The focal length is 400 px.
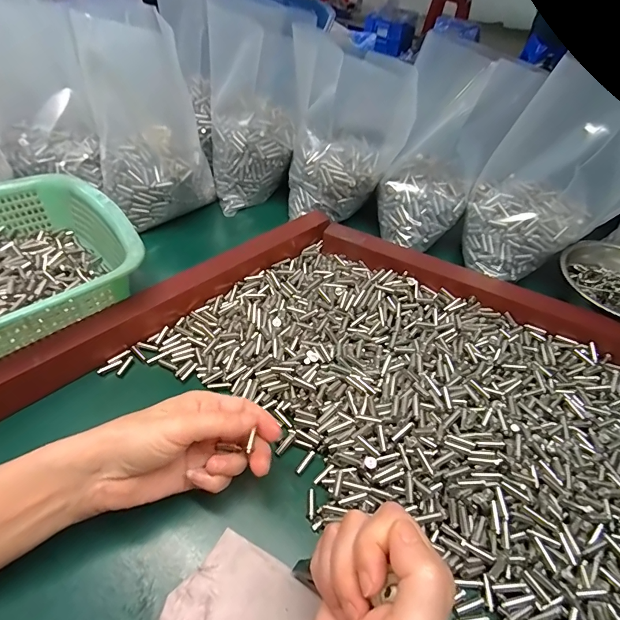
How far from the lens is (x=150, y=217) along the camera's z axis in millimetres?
489

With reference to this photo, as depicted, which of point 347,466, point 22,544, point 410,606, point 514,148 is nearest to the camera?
point 410,606

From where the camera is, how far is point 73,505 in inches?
9.33

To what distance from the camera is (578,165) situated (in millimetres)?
386

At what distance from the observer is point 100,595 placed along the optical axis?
24.5 centimetres

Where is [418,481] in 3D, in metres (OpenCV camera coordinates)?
(0.080, 0.126, 0.291)

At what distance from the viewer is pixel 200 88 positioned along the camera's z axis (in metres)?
0.529

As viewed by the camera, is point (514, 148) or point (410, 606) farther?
point (514, 148)

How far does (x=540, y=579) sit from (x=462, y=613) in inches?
2.26

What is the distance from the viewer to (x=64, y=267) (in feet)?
1.304

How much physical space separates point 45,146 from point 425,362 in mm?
492

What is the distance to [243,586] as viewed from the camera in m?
0.254

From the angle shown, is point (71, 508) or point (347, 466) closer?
point (71, 508)

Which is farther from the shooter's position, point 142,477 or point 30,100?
point 30,100

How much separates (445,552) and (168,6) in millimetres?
654

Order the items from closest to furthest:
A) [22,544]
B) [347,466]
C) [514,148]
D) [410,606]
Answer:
1. [410,606]
2. [22,544]
3. [347,466]
4. [514,148]

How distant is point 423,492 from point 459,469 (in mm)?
32

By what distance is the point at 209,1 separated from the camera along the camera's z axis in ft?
1.455

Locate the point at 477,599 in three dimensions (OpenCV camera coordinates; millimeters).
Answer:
(108, 187, 256)

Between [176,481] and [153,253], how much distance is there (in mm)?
330

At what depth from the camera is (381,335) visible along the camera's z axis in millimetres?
401

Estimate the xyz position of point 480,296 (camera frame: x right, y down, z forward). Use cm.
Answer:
(18.3, -1.5, 42.4)

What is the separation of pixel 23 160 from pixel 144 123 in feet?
0.462
